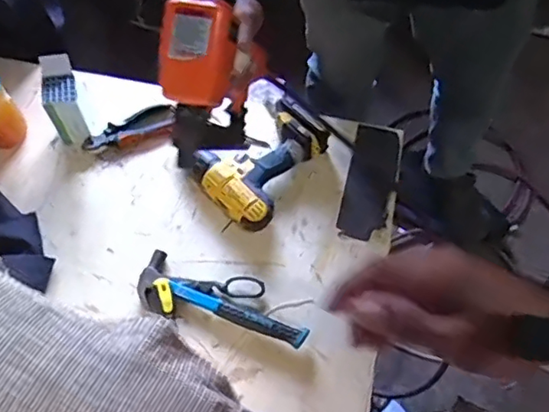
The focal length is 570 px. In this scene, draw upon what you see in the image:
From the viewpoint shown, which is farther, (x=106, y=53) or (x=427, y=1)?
(x=106, y=53)

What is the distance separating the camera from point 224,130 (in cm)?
63.8

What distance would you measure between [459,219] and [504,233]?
113 mm

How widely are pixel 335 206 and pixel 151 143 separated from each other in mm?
329

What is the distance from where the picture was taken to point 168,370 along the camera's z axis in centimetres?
35.9

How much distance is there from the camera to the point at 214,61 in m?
0.504

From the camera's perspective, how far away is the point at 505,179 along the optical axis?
1426 millimetres

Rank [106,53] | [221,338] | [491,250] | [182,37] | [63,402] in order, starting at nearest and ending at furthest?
1. [63,402]
2. [182,37]
3. [221,338]
4. [491,250]
5. [106,53]

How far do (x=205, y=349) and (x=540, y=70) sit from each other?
132.3 centimetres

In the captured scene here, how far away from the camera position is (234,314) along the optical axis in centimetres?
82.6

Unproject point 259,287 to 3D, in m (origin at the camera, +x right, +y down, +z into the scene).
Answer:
(-0.022, 0.125, 0.864)

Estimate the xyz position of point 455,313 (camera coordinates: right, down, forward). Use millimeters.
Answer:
(106, 63, 331)

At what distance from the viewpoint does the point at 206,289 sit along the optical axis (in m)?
0.857

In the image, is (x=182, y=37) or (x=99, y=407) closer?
(x=99, y=407)

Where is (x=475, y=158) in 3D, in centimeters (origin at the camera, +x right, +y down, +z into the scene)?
(51.4, -12.0, 144.2)

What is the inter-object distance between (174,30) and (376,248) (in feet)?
1.727

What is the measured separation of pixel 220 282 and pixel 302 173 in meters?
0.225

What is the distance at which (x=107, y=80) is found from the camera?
3.341 ft

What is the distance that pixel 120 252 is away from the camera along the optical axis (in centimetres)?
90.2

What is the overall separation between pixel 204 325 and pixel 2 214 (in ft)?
1.198

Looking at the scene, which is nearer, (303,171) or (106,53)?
(303,171)

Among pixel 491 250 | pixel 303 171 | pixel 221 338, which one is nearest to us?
pixel 221 338

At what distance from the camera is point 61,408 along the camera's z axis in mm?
338
